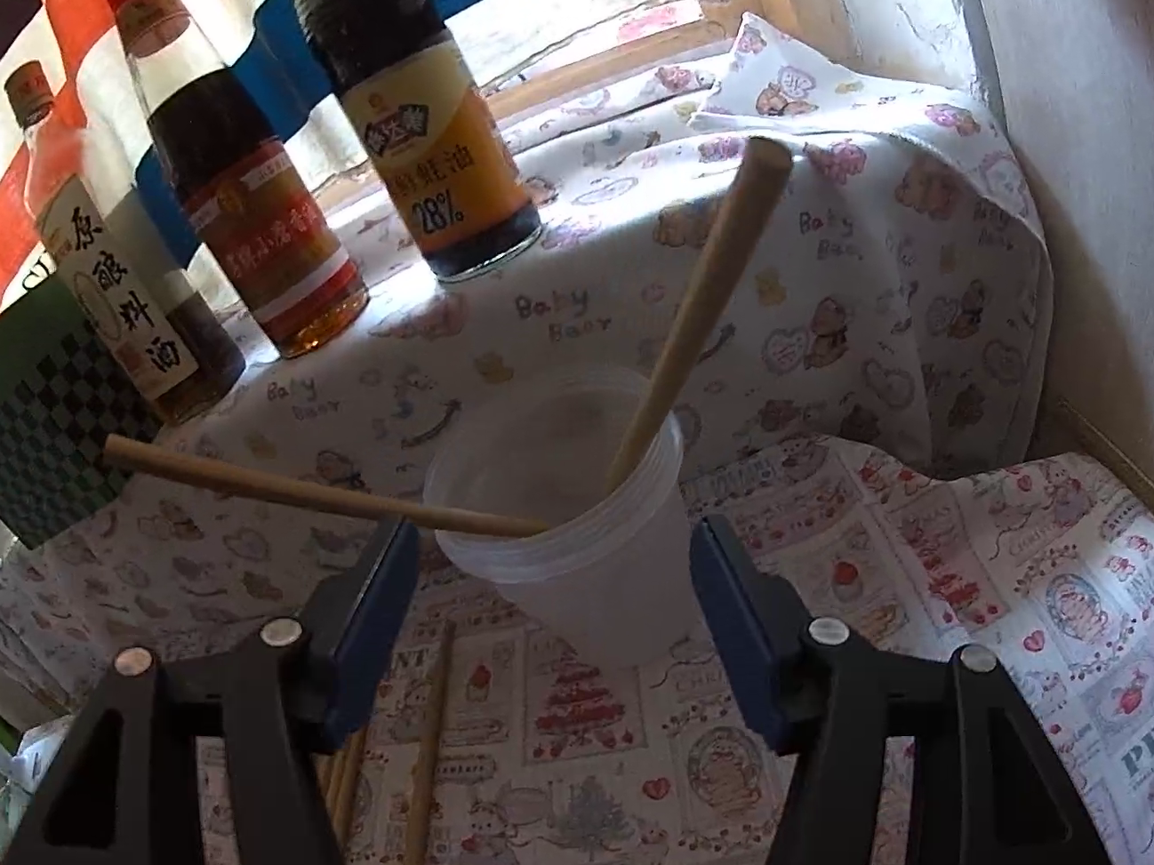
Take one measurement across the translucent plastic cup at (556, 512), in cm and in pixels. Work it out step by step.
True span ≈ 11.5 cm
Opposite edges: (544, 375), (569, 643)
Span in the image = √((569 - 544)² + (643 - 375)²) = 269 px
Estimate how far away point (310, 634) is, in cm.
7.5
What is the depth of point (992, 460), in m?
0.280
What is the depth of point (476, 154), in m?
0.213
